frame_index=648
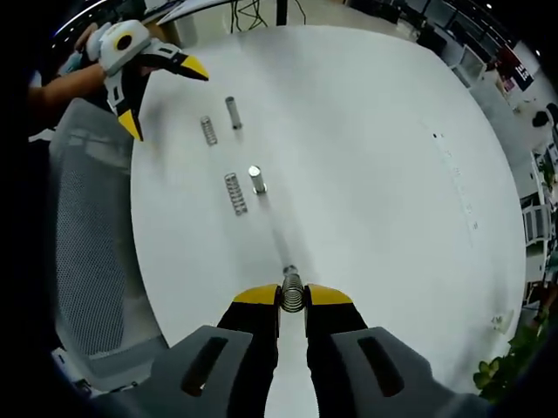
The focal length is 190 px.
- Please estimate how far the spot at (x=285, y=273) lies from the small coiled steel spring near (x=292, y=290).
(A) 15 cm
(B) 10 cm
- (B)
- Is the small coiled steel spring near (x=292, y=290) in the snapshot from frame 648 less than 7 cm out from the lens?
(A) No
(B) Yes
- (A)
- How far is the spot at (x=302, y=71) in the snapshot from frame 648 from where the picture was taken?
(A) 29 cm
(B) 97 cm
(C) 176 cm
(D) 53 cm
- (A)
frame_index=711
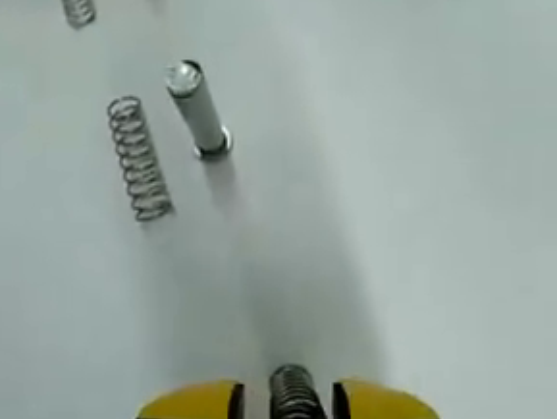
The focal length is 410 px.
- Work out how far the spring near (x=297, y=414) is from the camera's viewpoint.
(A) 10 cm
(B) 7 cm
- (A)
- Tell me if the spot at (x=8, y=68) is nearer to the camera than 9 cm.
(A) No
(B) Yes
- (A)
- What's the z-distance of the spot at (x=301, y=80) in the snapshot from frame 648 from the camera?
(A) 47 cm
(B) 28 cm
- (B)
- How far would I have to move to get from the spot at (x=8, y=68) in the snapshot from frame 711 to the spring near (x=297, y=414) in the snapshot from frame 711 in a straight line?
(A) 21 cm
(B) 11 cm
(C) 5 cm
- (A)
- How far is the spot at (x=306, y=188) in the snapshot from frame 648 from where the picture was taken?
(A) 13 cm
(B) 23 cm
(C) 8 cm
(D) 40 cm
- (B)
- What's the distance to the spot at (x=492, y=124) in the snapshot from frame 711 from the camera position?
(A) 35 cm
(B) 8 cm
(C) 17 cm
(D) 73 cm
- (C)
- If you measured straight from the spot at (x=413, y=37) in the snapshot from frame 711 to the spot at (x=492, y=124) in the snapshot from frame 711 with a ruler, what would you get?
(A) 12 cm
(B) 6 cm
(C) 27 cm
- (B)
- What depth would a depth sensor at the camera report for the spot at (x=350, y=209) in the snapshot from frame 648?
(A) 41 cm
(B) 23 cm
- (B)
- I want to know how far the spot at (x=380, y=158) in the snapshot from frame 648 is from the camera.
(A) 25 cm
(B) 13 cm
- (A)
